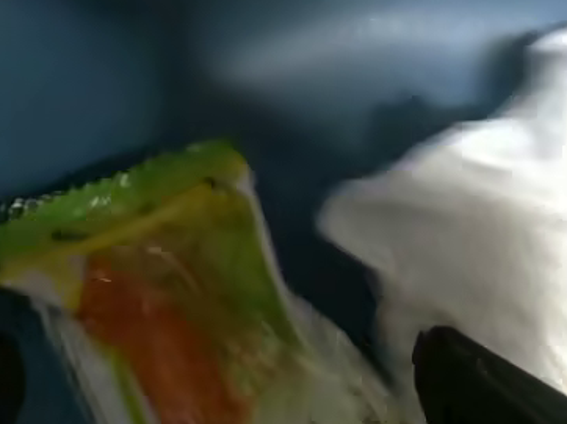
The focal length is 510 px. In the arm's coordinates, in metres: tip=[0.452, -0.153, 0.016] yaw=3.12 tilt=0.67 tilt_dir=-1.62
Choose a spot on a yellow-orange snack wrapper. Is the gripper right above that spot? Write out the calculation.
Yellow-orange snack wrapper: at (165, 287)
Spot straight below the gripper: (210, 357)
Error right in the picture ≈ -0.009 m
Error up in the picture ≈ 0.013 m
Picture right, in the arm's axes = (cos(yaw), sin(yaw)) = (cos(3.12), sin(3.12)) = (-1.000, 0.022)
Picture up, in the arm's axes = (-sin(yaw), cos(yaw)) = (-0.022, -1.000)
Move = error right * picture right + error up * picture up = -0.009 * (-1.000, 0.022) + 0.013 * (-0.022, -1.000) = (0.009, -0.013) m
Goal = tip + move = (0.452, -0.153) + (0.009, -0.013) = (0.461, -0.166) m
Distance to move = sqrt(0.009^2 + (-0.013)^2) = 0.016 m
Lined up (within 0.02 m)? 0.016 < 0.02, so yes
